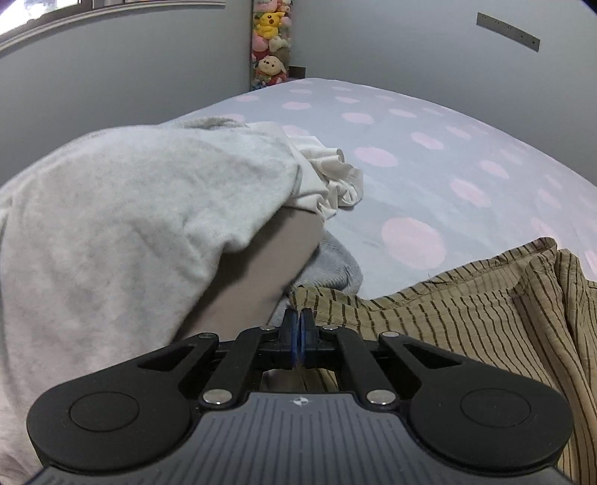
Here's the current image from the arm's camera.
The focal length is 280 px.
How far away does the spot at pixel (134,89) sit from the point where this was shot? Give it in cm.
97.0 centimetres or so.
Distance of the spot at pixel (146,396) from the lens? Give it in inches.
Around 2.1 inches.
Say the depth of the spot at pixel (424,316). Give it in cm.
Looks like 18.8 centimetres.
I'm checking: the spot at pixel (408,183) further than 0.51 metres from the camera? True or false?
false
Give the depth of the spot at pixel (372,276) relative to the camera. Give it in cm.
Its depth is about 23.1 centimetres.
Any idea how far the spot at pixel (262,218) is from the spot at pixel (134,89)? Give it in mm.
Estimated: 1331 millimetres.
